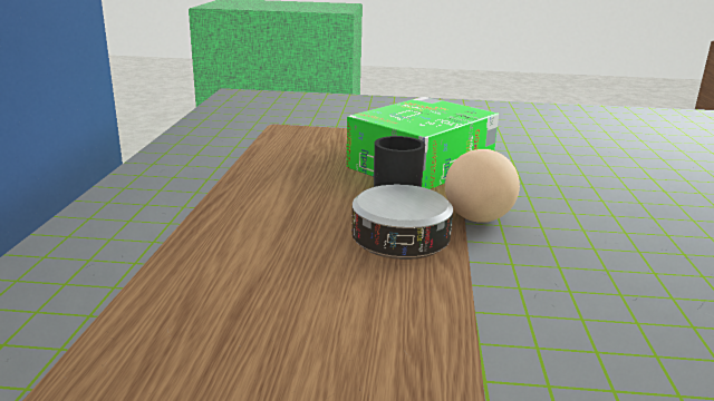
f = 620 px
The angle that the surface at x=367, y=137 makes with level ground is 90 deg.
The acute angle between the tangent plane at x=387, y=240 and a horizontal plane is 90 deg.
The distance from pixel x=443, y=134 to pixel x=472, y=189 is 11.3 cm.
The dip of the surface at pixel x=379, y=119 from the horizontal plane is 2 deg.
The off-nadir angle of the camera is 67 deg.
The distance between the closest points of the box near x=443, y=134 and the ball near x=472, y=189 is 4.3 cm.
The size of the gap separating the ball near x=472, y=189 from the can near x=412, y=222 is 1.2 cm.
